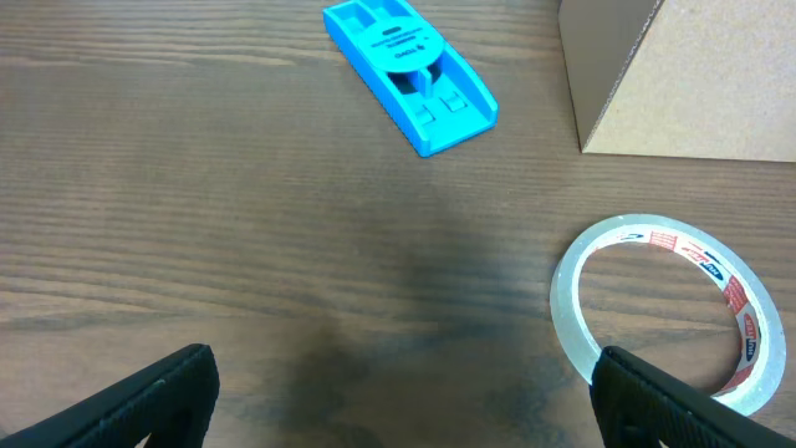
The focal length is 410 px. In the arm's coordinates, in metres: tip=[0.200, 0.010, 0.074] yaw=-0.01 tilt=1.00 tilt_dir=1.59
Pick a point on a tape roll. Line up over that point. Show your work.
Tape roll: pixel (744, 393)
Going straight down, the gripper lands at: (404, 411)
Offset right in the picture: about 0.132 m
Offset up in the picture: about 0.005 m
Picture right, in the arm's axes = (cos(yaw), sin(yaw)) = (cos(-0.01), sin(-0.01)) = (1.000, -0.010)
Picture up, in the arm's axes = (-sin(yaw), cos(yaw)) = (0.010, 1.000)
Move = offset right * picture right + offset up * picture up = 0.132 * (1.000, -0.010) + 0.005 * (0.010, 1.000) = (0.132, 0.004) m
New position = tip + move = (0.200, 0.010) + (0.132, 0.004) = (0.332, 0.014) m
Length of the move = sqrt(0.132^2 + 0.004^2) = 0.132 m
Lined up to begin with (within 0.02 m)? 0.132 >= 0.02, so no
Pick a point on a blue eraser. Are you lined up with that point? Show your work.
Blue eraser: pixel (427, 86)
Going straight down, the gripper lands at: (404, 411)
Offset right in the picture: about 0.013 m
Offset up in the picture: about 0.176 m
Picture right, in the arm's axes = (cos(yaw), sin(yaw)) = (cos(-0.01), sin(-0.01)) = (1.000, -0.010)
Picture up, in the arm's axes = (-sin(yaw), cos(yaw)) = (0.010, 1.000)
Move = offset right * picture right + offset up * picture up = 0.013 * (1.000, -0.010) + 0.176 * (0.010, 1.000) = (0.015, 0.176) m
New position = tip + move = (0.200, 0.010) + (0.015, 0.176) = (0.215, 0.186) m
Length of the move = sqrt(0.015^2 + 0.176^2) = 0.177 m
Lined up (within 0.02 m)? 0.177 >= 0.02, so no
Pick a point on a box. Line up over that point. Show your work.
Box: pixel (680, 64)
Going straight down, the gripper lands at: (404, 411)
Offset right in the picture: about 0.123 m
Offset up in the picture: about 0.132 m
Picture right, in the arm's axes = (cos(yaw), sin(yaw)) = (cos(-0.01), sin(-0.01)) = (1.000, -0.010)
Picture up, in the arm's axes = (-sin(yaw), cos(yaw)) = (0.010, 1.000)
Move = offset right * picture right + offset up * picture up = 0.123 * (1.000, -0.010) + 0.132 * (0.010, 1.000) = (0.124, 0.131) m
New position = tip + move = (0.200, 0.010) + (0.124, 0.131) = (0.324, 0.141) m
Length of the move = sqrt(0.124^2 + 0.131^2) = 0.180 m
Lined up to begin with (within 0.02 m)? 0.180 >= 0.02, so no
